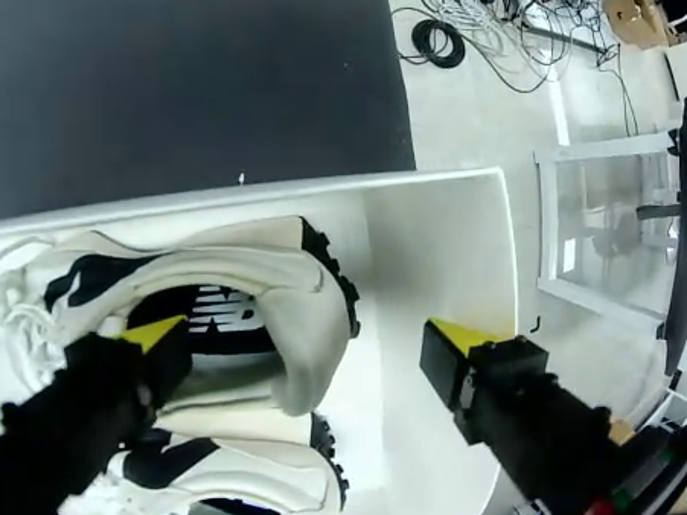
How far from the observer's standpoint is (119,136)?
176mm

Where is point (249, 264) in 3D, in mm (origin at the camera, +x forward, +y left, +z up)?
(133, 40, -3)

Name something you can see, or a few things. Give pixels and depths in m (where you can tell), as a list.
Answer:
- shoebox (204, 195)
- shoe (265, 294): 0.113 m

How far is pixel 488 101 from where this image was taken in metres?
0.997

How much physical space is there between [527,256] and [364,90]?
3.975ft

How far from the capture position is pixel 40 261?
14.7cm

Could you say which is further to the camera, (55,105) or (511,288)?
(55,105)

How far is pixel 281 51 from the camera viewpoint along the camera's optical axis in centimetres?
18.5

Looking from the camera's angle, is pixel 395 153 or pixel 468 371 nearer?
pixel 468 371

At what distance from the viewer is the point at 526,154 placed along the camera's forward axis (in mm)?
1068

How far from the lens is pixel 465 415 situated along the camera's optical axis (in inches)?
3.19

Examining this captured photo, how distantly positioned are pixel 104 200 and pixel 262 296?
168 millimetres

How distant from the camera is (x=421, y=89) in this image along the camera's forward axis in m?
0.951

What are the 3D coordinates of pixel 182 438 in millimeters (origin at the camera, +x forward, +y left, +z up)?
(185, 110, -137)

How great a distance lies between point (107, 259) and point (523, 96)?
4.512ft

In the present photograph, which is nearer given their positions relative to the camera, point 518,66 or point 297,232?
point 297,232

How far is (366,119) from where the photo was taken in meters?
0.204

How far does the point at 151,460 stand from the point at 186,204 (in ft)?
0.659
